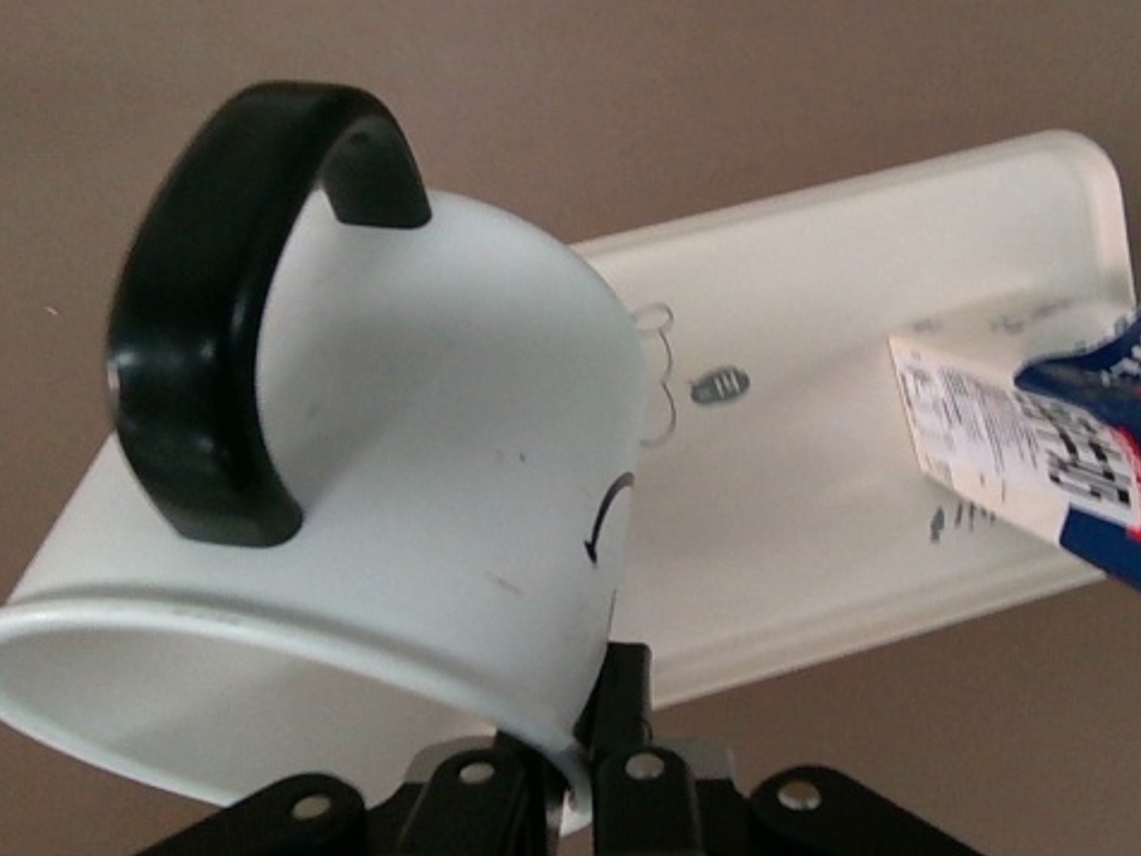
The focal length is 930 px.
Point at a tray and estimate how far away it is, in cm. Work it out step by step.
Location: (794, 543)
Opposite edges: (813, 190), (919, 630)
Size in pixels = √((919 - 813)² + (630 - 190)²) = 453 px
True size ≈ 22.3 cm
Depth = focal length × true size / size in pixels = 930 × 22.3 / 453 = 45.8 cm
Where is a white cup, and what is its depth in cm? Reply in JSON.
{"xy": [331, 555], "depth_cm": 10.9}
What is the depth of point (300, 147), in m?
0.102
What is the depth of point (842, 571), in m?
0.449
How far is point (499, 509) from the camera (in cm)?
12.4
